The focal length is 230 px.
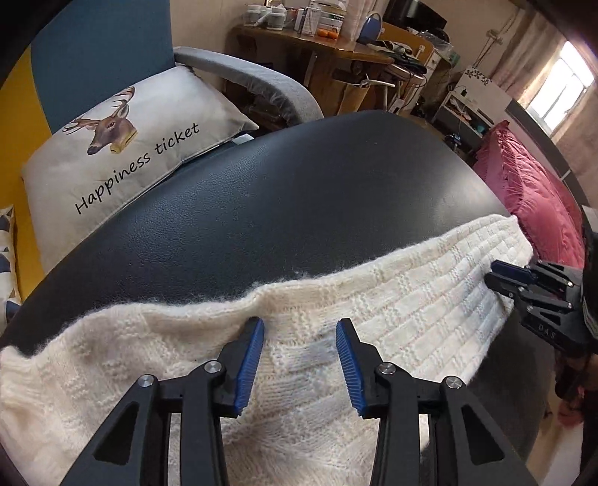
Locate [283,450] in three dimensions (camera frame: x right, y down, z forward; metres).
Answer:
(-0.008, 0.101, 0.094)

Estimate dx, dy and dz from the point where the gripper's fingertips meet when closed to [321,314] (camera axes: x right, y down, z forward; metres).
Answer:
(0.015, -0.004, 0.005)

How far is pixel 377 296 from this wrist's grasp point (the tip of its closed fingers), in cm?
6.0

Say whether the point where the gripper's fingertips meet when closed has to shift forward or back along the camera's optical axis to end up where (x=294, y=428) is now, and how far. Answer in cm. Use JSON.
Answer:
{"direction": "back", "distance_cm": 2.9}

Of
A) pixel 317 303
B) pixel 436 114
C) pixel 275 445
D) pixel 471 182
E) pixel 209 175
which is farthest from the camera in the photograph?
pixel 436 114

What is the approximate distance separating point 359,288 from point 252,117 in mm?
1038

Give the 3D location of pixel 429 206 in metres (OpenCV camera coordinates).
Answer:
(0.143, -0.062, 0.217)

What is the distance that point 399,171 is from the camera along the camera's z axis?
0.233 meters

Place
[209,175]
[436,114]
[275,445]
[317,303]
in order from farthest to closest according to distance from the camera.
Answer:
[436,114] → [209,175] → [317,303] → [275,445]

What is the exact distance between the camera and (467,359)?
0.145m

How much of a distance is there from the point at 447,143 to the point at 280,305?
93.56 inches

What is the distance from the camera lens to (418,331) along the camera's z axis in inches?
5.75

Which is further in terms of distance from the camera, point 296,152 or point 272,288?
point 296,152

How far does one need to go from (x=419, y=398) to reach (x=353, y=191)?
0.176 m

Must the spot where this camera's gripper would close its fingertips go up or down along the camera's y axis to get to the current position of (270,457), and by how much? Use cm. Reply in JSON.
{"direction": "down", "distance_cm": 6.9}

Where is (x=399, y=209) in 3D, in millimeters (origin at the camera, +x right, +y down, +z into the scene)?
(97, -51, 202)

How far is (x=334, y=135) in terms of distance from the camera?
9.36 inches

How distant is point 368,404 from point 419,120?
8.095 ft

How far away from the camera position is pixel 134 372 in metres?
0.090

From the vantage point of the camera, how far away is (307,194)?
185 millimetres

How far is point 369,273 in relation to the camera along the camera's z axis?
6.11 inches

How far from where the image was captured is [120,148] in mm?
283

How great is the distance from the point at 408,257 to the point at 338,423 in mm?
133

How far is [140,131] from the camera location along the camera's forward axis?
0.979 ft

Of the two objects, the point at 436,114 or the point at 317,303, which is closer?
the point at 317,303

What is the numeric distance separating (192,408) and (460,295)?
0.710 feet

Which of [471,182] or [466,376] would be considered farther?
[471,182]
